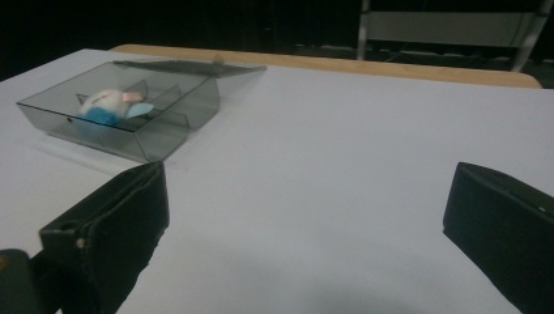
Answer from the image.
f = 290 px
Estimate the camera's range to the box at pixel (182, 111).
Roughly 0.289 m
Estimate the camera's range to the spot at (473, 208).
Roughly 0.077 m
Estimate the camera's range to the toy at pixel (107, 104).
Roughly 0.282 m
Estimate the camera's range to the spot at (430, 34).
Roughly 1.525 m
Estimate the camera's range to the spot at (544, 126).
Roughly 0.277 m
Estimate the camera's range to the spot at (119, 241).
Roughly 0.063 m
